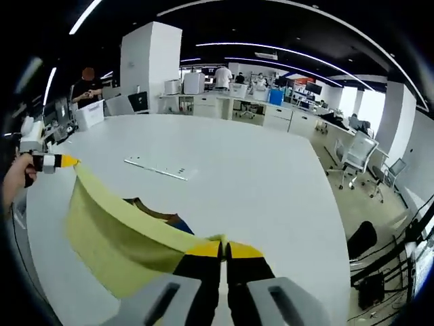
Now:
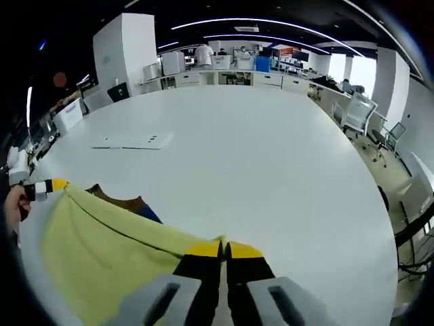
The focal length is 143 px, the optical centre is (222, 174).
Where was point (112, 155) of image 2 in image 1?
[147, 176]
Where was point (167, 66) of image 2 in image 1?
[187, 85]
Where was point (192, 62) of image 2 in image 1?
[211, 82]
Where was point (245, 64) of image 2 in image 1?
[260, 95]
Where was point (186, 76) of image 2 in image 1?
[203, 98]
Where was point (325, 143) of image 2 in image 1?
[306, 190]
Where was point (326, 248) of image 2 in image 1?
[284, 258]
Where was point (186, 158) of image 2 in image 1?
[206, 192]
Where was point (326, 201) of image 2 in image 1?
[291, 231]
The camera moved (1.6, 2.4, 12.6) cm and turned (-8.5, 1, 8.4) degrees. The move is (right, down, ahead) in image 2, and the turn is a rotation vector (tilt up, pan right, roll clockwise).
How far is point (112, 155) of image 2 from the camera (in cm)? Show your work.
In image 1: (147, 176)
Lens distortion: too large to triangulate
Depth ≈ 25.0 cm
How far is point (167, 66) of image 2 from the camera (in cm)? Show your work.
In image 1: (187, 85)
Lens distortion: too large to triangulate
Depth ≈ 157.1 cm
